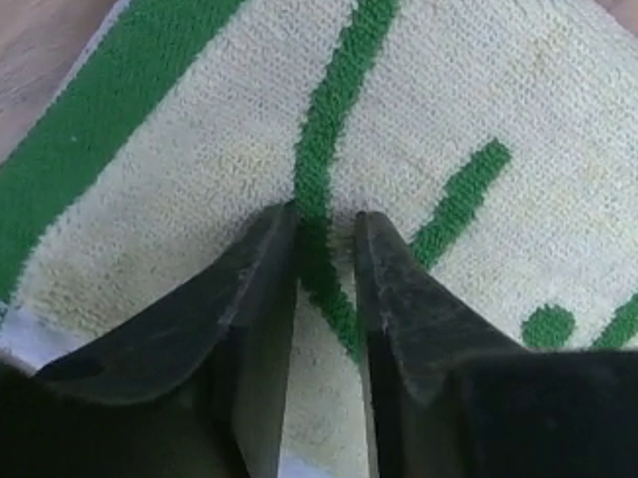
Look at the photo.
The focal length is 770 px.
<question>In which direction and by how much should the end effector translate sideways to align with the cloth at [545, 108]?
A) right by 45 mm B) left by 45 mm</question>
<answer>A) right by 45 mm</answer>
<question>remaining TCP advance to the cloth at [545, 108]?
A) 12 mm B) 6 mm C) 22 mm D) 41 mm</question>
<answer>C) 22 mm</answer>
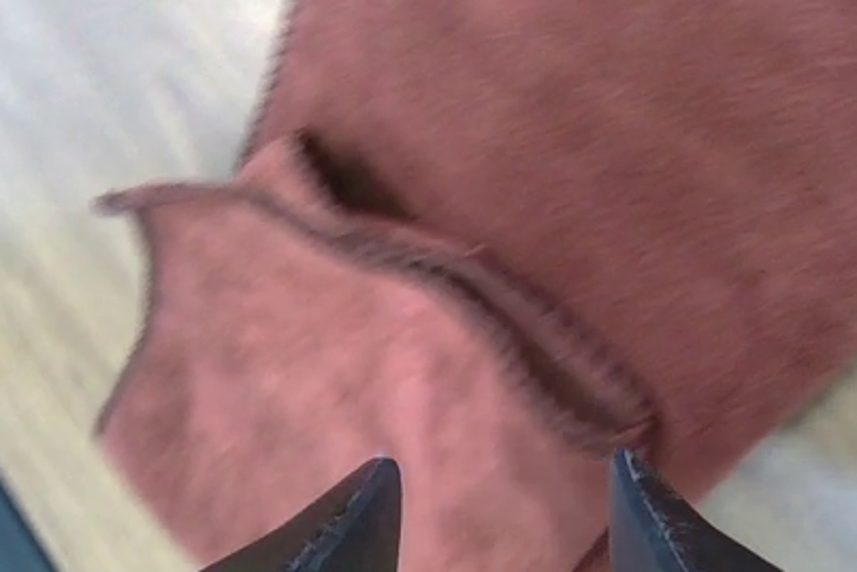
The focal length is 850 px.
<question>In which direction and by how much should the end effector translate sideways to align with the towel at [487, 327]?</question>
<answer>Left by 4 mm.</answer>
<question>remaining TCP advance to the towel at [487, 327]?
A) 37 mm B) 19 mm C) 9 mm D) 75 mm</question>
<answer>A) 37 mm</answer>
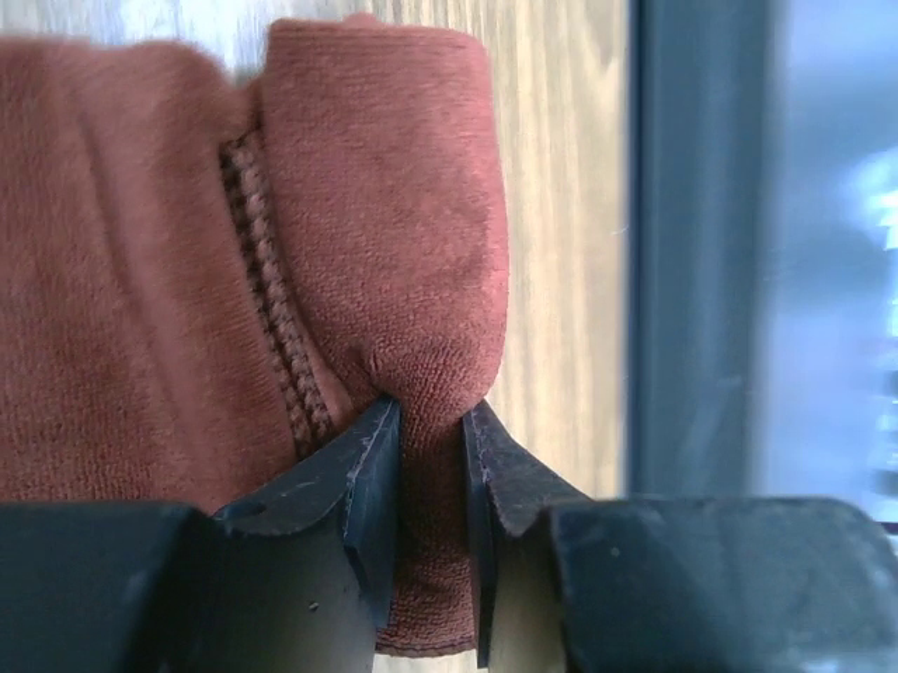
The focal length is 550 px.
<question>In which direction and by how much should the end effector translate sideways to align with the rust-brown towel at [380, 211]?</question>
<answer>Left by 10 mm.</answer>
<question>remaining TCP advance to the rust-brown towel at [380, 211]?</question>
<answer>16 mm.</answer>
